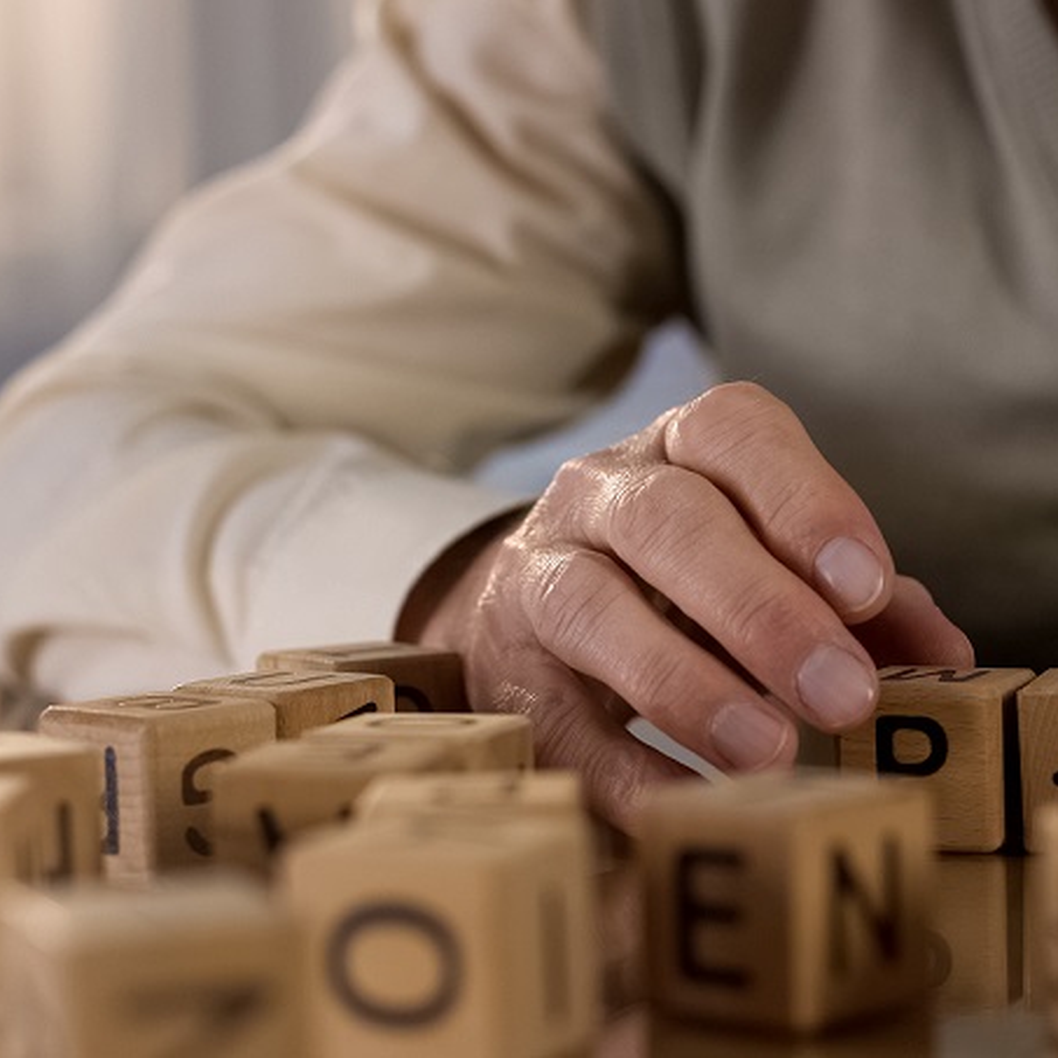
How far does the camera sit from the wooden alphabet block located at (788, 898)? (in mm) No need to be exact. 406
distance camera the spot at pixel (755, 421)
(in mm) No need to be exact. 535
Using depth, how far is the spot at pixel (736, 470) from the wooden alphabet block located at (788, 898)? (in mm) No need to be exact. 137
